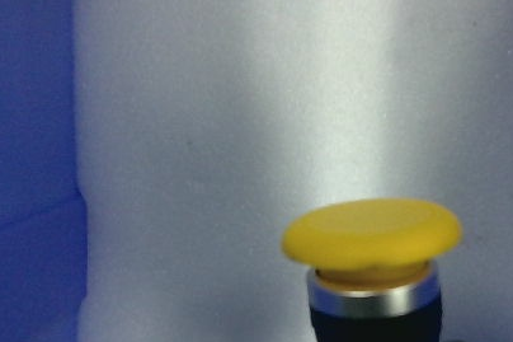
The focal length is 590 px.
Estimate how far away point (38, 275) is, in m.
0.158
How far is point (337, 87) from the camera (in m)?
0.182
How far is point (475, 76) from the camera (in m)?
0.183
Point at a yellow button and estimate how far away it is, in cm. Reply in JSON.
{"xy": [367, 243], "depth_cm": 12.5}
